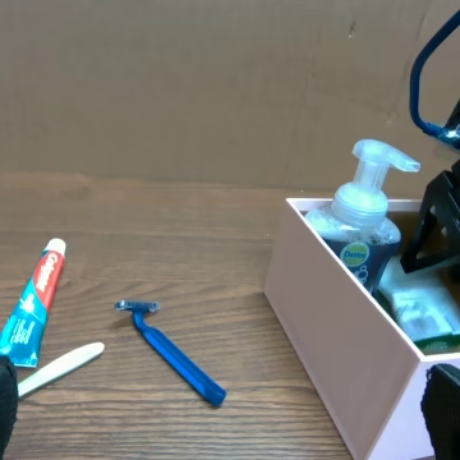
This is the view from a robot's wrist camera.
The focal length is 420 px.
Prompt: Seen from the camera, is the motion left or right when the hand shifts sideways from where the toothpaste tube seen at <15, 344> is to where the small blue spray bottle seen at <352, 224> is?
Response: right

Prompt: A graduated filter darkens the photo progressively toward its bottom edge. Which of the toothpaste tube seen at <15, 344> or the small blue spray bottle seen at <352, 224> gets darkened more?
Response: the toothpaste tube

Prompt: Would sliding the blue razor seen at <141, 307> rightward in the image start closing the horizontal gap to the small blue spray bottle seen at <352, 224>?
Response: yes

Prompt: Starting at the middle of the photo, does the path to the blue razor seen at <141, 307> head towards or away from the right border?
Response: away from

